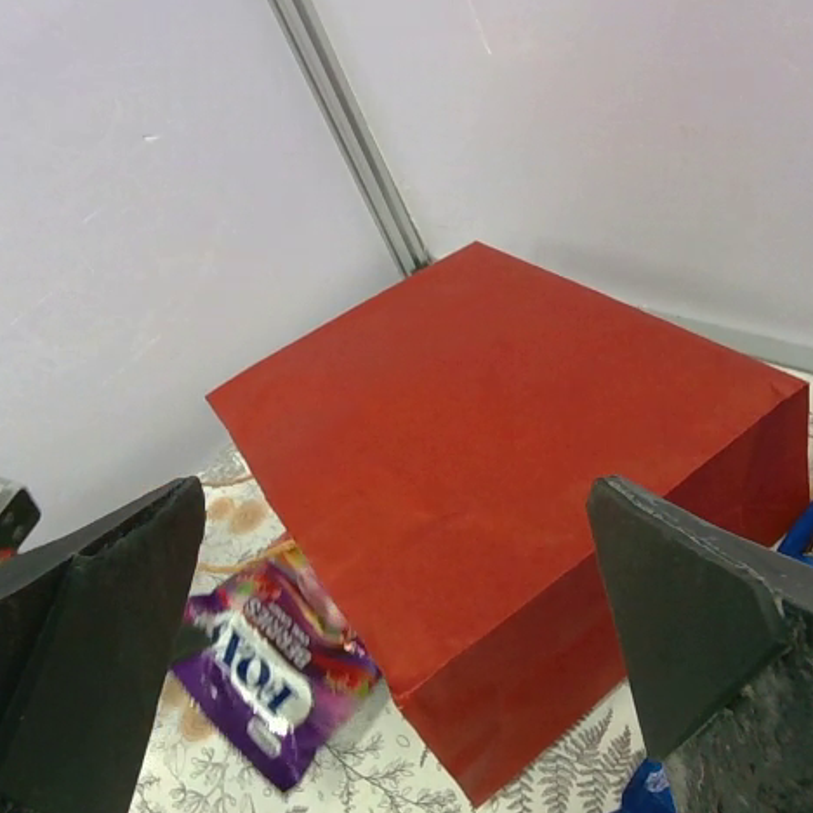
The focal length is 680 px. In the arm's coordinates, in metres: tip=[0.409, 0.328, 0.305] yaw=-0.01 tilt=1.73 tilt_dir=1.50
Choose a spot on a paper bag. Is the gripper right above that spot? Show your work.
Paper bag: at (429, 436)
Where the gripper would land: (577, 784)
Error right in the picture ≈ -0.049 m
Error up in the picture ≈ 0.204 m
Picture right, in the arm's axes = (cos(yaw), sin(yaw)) = (cos(-0.01), sin(-0.01)) = (1.000, -0.010)
Picture up, in the arm's axes = (-sin(yaw), cos(yaw)) = (0.010, 1.000)
Move = error right × picture right + error up × picture up = -0.049 × (1.000, -0.010) + 0.204 × (0.010, 1.000) = (-0.047, 0.204) m
Target = tip + move = (0.409, 0.328) + (-0.047, 0.204) = (0.362, 0.532) m
Length of the move = √((-0.047)² + 0.204²) = 0.209 m
Lined up (within 0.02 m)? 0.209 ≥ 0.02, so no
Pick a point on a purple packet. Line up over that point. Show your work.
Purple packet: at (282, 674)
Where the gripper would land: (577, 784)
Error right in the picture ≈ -0.167 m
Error up in the picture ≈ 0.100 m
Picture right, in the arm's axes = (cos(yaw), sin(yaw)) = (cos(-0.01), sin(-0.01)) = (1.000, -0.010)
Picture up, in the arm's axes = (-sin(yaw), cos(yaw)) = (0.010, 1.000)
Move = error right × picture right + error up × picture up = -0.167 × (1.000, -0.010) + 0.100 × (0.010, 1.000) = (-0.166, 0.102) m
Target = tip + move = (0.409, 0.328) + (-0.166, 0.102) = (0.243, 0.430) m
Length of the move = √((-0.166)² + 0.102²) = 0.195 m
Lined up before moving (within 0.02 m)? 0.195 ≥ 0.02, so no
